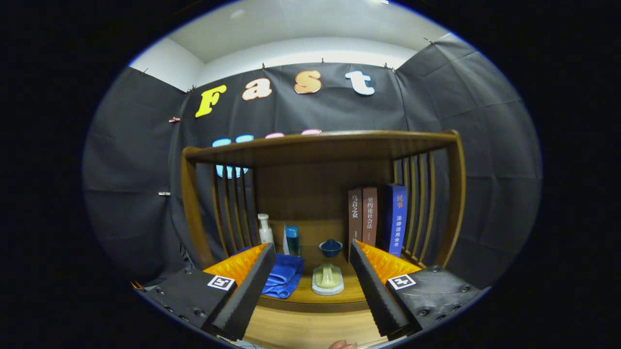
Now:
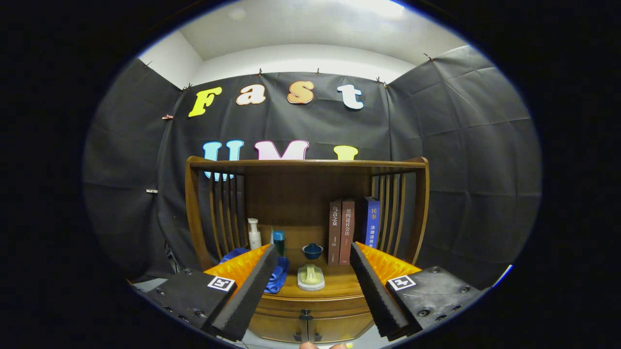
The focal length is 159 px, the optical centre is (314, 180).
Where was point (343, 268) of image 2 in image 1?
hidden
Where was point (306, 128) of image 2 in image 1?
[317, 117]
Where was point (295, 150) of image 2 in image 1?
hidden
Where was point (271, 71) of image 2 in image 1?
[274, 65]
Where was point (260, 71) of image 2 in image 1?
[263, 65]
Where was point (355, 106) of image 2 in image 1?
[367, 92]
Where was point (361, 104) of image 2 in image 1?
[372, 90]
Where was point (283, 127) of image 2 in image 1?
[293, 118]
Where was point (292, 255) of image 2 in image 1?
[308, 253]
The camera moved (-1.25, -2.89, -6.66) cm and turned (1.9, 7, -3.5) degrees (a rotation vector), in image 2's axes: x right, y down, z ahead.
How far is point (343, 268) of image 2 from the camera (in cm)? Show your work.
In image 1: hidden, so can't triangulate
Depth: about 45.0 cm
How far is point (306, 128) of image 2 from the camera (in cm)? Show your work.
In image 1: (317, 117)
Lens distortion: too large to triangulate
Depth: about 100.8 cm
